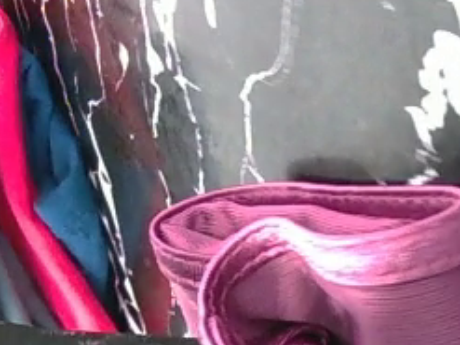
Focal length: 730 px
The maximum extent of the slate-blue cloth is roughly 0.088 metres.
